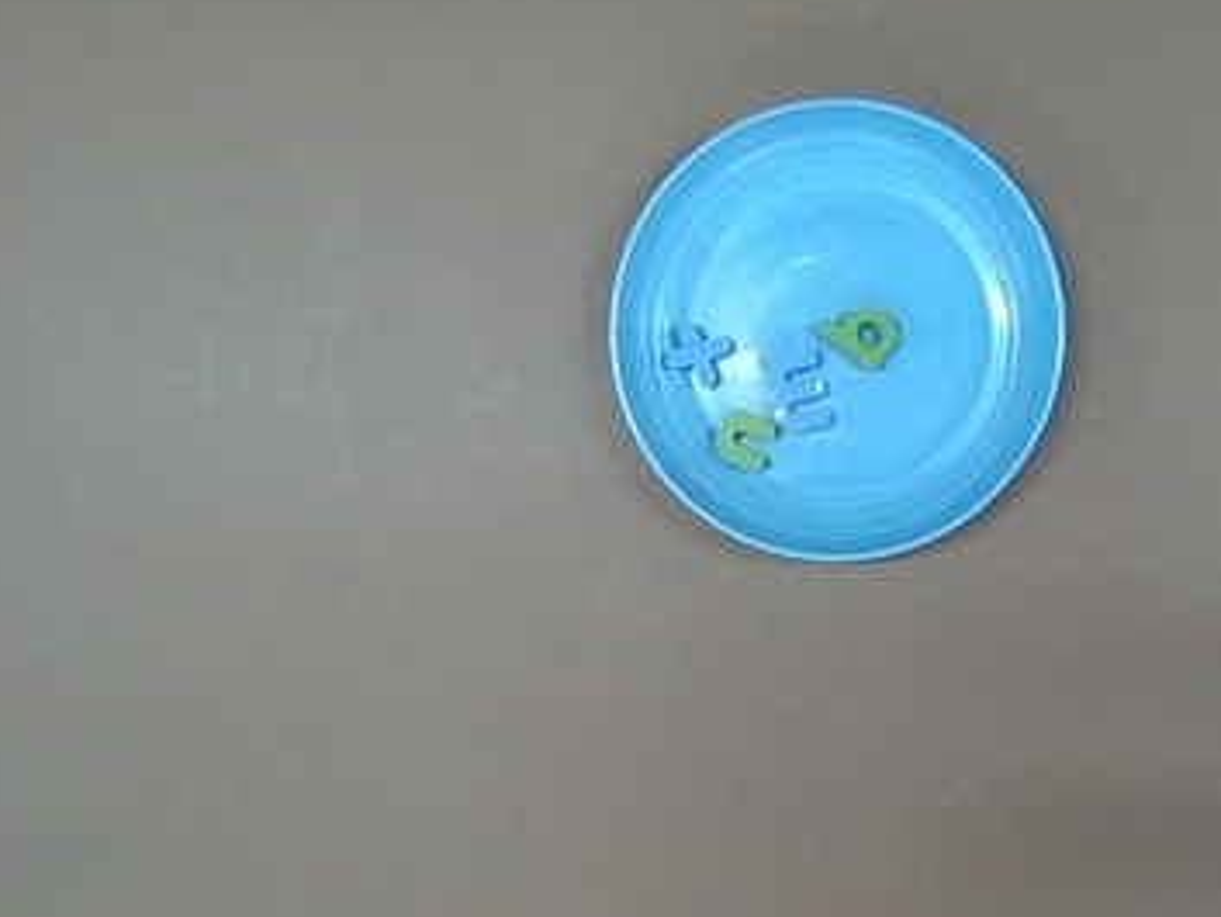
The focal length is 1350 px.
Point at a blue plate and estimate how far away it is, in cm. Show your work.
Pixel: (838, 309)
Edge pixels: (837, 102), (837, 558)
Apparent size = 558 - 102 = 456 px
Actual size: about 19.8 cm
Distance from the camera = focal length * actual size / apparent size = 1350 * 19.8 / 456 = 58.6 cm
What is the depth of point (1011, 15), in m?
0.59
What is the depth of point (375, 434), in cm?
61.8
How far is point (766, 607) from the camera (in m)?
0.63
